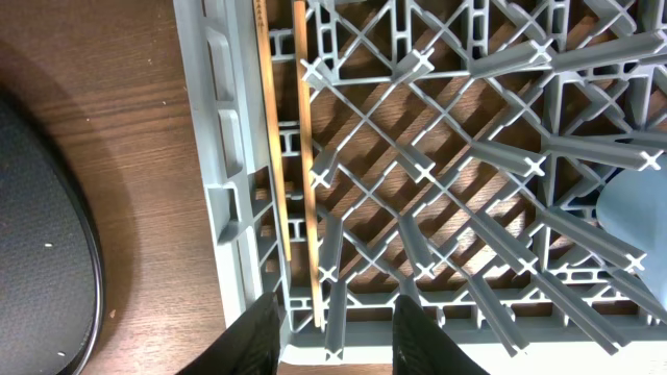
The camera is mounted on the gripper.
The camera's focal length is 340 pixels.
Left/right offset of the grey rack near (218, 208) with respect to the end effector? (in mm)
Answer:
That's 60 millimeters left.
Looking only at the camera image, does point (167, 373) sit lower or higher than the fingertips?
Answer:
Point (167, 373) is lower in the camera image.
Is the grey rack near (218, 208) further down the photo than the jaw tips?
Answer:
No.
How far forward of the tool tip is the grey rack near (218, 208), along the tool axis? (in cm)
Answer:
Around 9 centimeters to go.
